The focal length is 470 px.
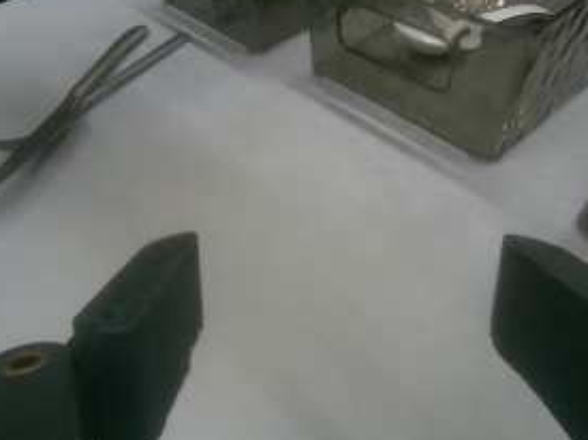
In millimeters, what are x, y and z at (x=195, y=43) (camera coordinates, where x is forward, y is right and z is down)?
(378, -79, -142)

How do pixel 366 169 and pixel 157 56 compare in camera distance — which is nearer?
pixel 366 169

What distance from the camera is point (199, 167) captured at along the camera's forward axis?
0.278 meters

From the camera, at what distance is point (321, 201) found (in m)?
0.250

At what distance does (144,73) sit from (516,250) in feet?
1.073

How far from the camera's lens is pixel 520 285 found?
3.56 inches

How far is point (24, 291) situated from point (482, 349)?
215 mm

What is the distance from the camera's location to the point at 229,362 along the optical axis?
19.5 cm

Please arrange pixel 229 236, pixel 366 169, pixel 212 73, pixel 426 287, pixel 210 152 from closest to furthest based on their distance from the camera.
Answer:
pixel 426 287 < pixel 229 236 < pixel 366 169 < pixel 210 152 < pixel 212 73

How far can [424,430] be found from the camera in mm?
169

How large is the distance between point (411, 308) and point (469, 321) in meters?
0.025

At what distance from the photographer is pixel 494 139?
0.245 meters

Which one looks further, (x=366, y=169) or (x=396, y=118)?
(x=396, y=118)

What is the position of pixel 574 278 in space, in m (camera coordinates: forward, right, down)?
(0.079, 0.049, 0.010)

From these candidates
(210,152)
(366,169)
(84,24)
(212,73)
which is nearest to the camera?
(366,169)

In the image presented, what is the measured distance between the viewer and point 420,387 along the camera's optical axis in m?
0.180

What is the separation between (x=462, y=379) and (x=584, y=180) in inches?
5.39

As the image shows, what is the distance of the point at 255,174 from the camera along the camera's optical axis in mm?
270

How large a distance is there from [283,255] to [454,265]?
0.268 ft

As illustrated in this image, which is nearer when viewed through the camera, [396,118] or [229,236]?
[229,236]

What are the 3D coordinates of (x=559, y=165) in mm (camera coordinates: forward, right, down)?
(252, 146, -30)

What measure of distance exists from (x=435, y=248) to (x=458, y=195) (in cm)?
3.9

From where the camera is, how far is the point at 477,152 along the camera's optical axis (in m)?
0.256
